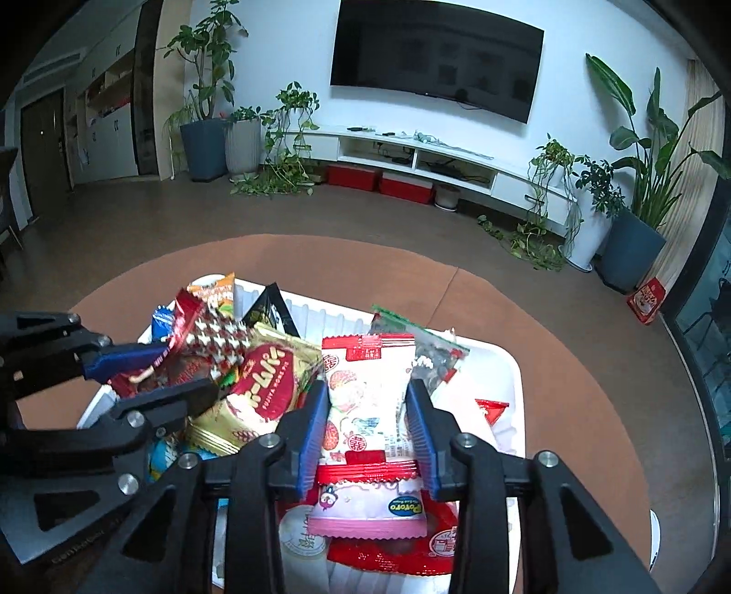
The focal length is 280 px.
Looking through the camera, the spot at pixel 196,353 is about 119 millimeters away.
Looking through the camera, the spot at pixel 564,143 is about 1310 millimeters away.
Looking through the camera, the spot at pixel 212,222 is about 1419 millimeters away.
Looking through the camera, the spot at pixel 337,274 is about 292 millimeters away.
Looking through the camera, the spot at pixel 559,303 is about 1210 millimeters away.
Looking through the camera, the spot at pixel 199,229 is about 1353 millimeters away.
